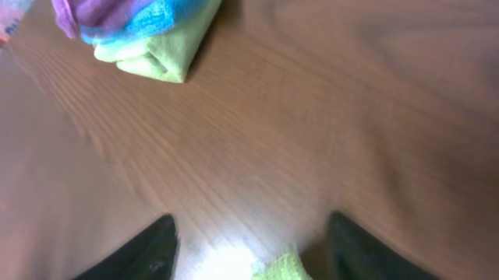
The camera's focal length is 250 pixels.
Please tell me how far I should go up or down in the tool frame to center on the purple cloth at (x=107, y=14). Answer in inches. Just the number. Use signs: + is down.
-3.2

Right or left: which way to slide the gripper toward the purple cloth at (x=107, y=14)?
left

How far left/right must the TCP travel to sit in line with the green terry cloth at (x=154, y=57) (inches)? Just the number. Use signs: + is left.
4.2

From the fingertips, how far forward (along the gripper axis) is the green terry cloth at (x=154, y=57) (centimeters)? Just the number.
22.6

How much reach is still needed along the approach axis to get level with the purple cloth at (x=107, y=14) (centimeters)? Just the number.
20.1

